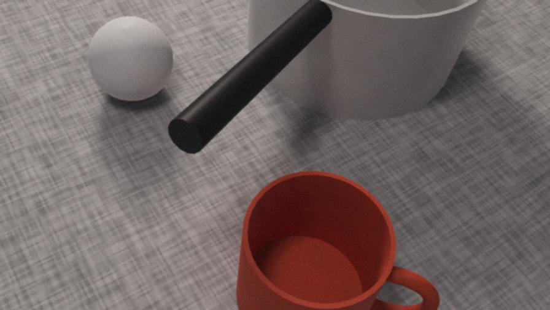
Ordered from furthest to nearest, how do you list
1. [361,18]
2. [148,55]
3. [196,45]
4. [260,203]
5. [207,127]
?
1. [196,45]
2. [148,55]
3. [361,18]
4. [260,203]
5. [207,127]

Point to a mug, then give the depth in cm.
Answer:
(320, 248), 43.3 cm

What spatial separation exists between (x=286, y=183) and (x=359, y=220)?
0.06 meters

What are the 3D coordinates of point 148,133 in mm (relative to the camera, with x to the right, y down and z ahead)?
(-101, -18, 485)

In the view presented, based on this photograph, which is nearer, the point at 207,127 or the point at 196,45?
the point at 207,127

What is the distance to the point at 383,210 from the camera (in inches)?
14.37

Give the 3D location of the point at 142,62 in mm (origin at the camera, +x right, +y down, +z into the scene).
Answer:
(-100, -70, 457)

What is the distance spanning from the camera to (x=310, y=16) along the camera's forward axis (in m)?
0.41

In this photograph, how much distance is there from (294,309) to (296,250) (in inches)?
4.02

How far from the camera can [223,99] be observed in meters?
0.33

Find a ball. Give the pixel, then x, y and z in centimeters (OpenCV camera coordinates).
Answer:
(130, 58), at (-10.9, -7.2, 45.3)

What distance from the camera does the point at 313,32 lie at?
16.04 inches

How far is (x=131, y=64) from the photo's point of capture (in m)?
0.46

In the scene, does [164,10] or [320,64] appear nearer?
[320,64]

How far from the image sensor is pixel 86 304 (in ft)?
1.30

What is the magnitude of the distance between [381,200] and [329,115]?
0.09 metres

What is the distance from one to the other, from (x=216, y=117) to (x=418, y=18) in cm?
18.3

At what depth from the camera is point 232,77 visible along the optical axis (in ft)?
1.13

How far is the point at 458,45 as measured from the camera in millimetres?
486
